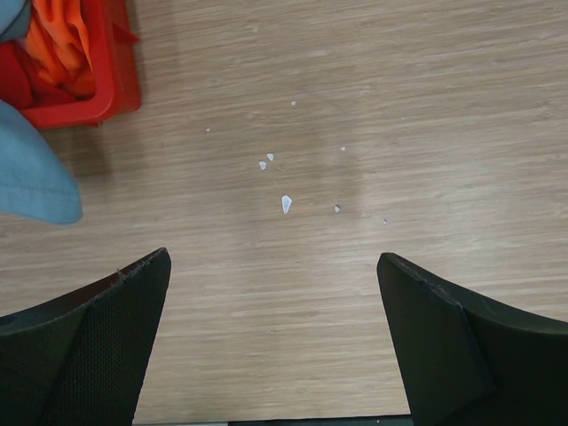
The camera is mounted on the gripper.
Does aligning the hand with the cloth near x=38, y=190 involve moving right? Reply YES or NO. NO
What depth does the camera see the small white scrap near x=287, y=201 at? 12.7 in
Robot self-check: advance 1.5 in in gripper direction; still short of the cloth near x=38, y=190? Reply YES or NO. YES
